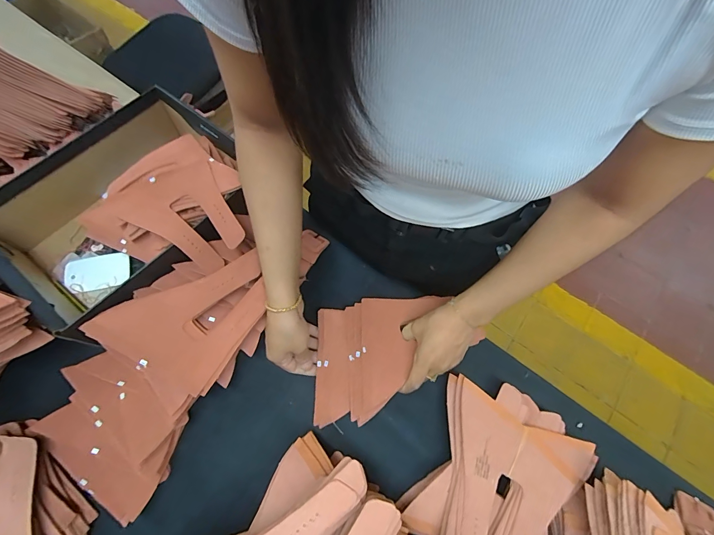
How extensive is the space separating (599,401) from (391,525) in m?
1.237

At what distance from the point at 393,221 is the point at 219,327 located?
26.2cm

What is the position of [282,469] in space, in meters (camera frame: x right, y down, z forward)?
(-0.085, 0.230, 0.400)

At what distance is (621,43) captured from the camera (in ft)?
0.555

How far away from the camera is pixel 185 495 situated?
1.422 feet

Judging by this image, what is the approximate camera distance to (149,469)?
0.415 meters

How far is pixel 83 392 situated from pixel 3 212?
0.287 m

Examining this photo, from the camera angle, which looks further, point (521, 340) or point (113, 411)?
point (521, 340)

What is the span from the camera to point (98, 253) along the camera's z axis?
552mm

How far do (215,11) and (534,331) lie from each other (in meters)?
1.410

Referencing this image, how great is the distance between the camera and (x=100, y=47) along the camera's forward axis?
1170 millimetres

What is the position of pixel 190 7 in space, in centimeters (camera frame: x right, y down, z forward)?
(-11.7, -18.4, 24.8)

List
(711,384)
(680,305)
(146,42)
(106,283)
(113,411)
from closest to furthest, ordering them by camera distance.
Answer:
(113,411) < (106,283) < (146,42) < (711,384) < (680,305)

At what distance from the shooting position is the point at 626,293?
1.451m

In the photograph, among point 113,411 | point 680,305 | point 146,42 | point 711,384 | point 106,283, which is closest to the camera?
point 113,411

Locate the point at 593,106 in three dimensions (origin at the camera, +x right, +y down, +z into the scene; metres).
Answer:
(0.132, -0.090, 0.196)

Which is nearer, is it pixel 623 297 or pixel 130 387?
pixel 130 387

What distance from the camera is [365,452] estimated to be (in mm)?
472

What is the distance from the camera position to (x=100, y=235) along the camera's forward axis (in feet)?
1.689

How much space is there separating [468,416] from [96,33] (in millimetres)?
1547

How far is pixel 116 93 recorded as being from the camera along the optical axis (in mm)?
857

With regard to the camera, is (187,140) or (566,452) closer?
(566,452)

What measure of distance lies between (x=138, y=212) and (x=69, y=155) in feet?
0.511
